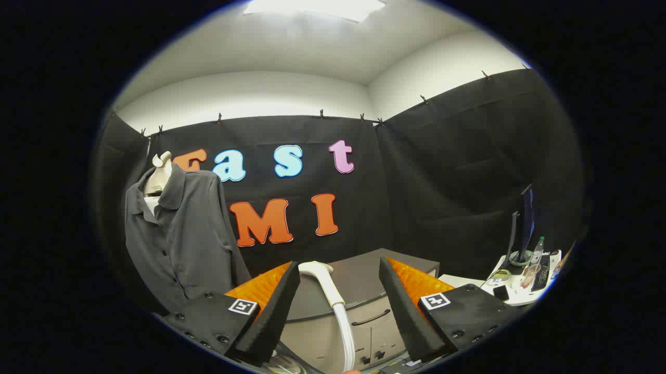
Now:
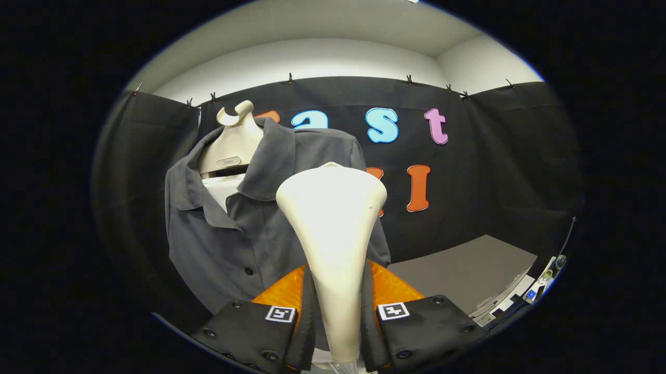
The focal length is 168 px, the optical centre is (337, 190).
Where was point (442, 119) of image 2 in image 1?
[348, 150]
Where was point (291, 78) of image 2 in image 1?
[220, 118]
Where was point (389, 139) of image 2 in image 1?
[294, 173]
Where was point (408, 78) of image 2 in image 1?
[320, 112]
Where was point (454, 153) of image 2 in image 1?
[362, 179]
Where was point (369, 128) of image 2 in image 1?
[276, 164]
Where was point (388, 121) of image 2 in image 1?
[294, 157]
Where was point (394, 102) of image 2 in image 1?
[301, 138]
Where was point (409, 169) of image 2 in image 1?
[313, 198]
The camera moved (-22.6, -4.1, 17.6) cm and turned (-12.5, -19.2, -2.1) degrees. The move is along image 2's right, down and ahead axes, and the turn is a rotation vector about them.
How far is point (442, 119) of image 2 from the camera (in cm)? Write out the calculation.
Match in image 1: (348, 150)
Lens distortion: too large to triangulate
Depth by eye ≈ 91.8 cm
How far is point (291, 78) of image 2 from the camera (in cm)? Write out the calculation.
Match in image 1: (220, 118)
Lens distortion: too large to triangulate
Depth by eye ≈ 79.1 cm
